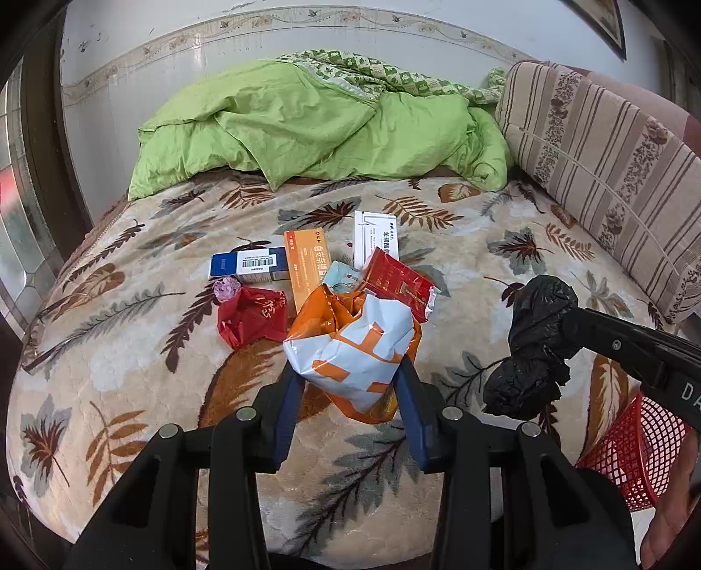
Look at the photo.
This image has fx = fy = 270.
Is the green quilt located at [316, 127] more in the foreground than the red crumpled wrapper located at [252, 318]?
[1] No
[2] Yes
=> [1]
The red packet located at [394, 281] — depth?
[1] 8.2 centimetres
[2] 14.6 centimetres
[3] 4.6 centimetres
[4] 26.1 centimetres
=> [4]
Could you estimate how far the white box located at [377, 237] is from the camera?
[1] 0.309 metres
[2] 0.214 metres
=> [1]
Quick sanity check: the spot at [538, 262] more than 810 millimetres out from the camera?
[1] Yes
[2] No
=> [2]
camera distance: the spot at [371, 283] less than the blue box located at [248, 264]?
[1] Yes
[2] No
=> [1]
